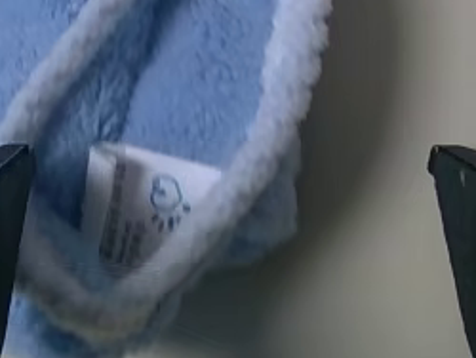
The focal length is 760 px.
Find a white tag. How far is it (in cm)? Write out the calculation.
Location: (141, 195)
Endpoints: (127, 271), (157, 153)
Size in pixels = √((157 - 127)² + (271 - 153)²) = 122 px
True size ≈ 2.1 cm
Depth = focal length × true size / size in pixels = 760 × 2.1 / 122 = 13.1 cm
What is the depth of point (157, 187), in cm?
13.2
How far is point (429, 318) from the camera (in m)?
0.120
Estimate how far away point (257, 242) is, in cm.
13.0
